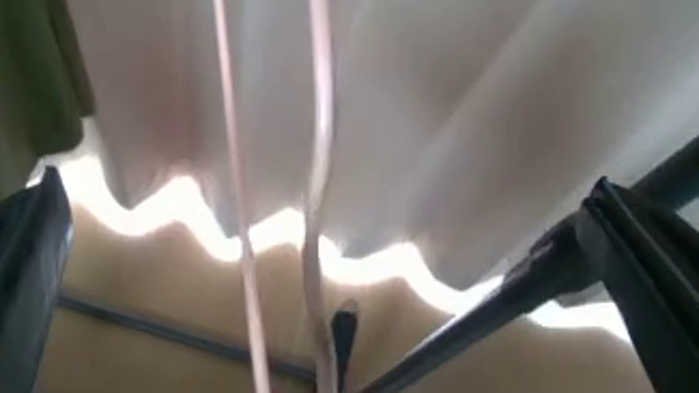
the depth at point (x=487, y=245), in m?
Depth: 1.045 metres.
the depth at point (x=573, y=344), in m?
Depth: 1.159 metres.
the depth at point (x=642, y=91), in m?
Depth: 0.689 metres.
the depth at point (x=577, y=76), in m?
Depth: 0.675 metres.
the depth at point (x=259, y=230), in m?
Depth: 1.030 metres.
